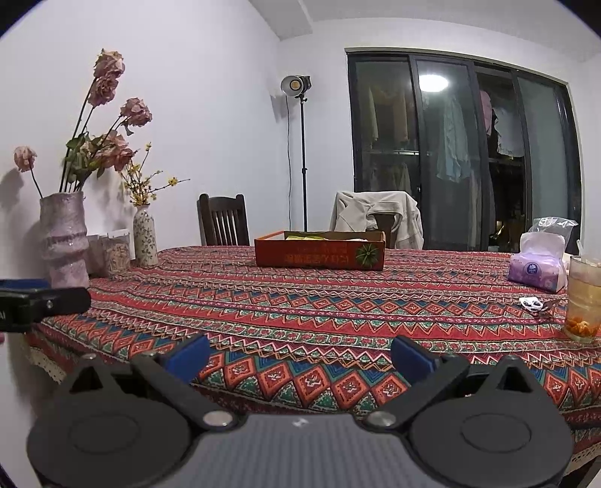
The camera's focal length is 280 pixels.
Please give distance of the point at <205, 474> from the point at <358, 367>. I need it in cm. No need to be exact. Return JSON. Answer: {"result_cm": 23}
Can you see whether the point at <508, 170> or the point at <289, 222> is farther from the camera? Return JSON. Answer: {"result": "point at <508, 170>"}
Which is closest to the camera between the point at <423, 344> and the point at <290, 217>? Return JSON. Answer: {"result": "point at <423, 344>"}
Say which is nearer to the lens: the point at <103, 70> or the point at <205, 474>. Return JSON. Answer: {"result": "point at <205, 474>"}
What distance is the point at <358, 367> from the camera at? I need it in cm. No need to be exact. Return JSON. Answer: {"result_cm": 25}
